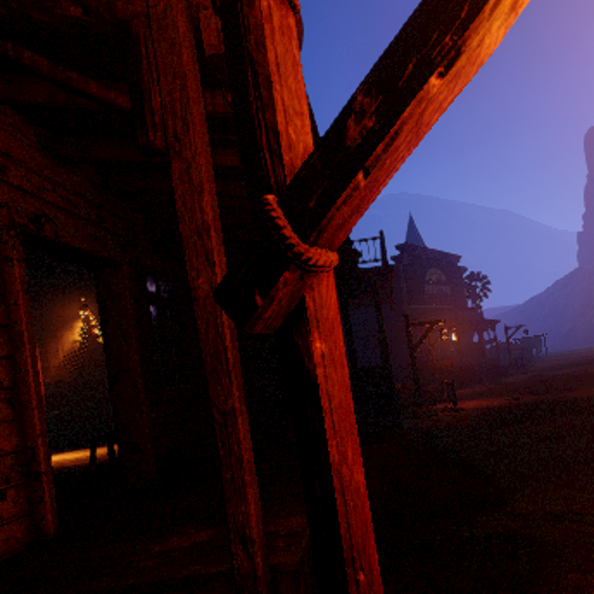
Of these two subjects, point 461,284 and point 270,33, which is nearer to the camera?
point 270,33

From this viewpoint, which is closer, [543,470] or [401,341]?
[543,470]

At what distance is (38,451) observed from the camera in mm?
4039

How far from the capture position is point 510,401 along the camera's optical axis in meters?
16.8

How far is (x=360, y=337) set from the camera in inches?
1283

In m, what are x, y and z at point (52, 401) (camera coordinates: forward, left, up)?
(13.47, 5.39, -2.46)

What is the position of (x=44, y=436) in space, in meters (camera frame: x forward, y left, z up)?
(4.10, 1.71, -0.99)

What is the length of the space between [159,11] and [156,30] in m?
0.09

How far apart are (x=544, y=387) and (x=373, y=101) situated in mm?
21211

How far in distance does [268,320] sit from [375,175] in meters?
0.42

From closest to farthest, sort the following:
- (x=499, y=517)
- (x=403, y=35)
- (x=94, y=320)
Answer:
1. (x=403, y=35)
2. (x=499, y=517)
3. (x=94, y=320)

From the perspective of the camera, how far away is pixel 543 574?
402 cm

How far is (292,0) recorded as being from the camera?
61.6 inches

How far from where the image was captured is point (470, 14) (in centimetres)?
111

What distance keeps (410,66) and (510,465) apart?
8.11 meters

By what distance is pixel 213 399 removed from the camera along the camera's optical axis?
8.36ft

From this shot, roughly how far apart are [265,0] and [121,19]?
1.58 metres

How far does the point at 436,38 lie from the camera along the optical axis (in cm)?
115

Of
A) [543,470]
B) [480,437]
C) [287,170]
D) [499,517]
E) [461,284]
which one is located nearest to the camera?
[287,170]

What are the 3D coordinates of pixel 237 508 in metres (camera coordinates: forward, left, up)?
(2.47, 0.25, -0.95)

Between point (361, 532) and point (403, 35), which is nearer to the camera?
point (403, 35)

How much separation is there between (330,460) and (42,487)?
3345mm

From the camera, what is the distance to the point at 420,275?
35.2 metres
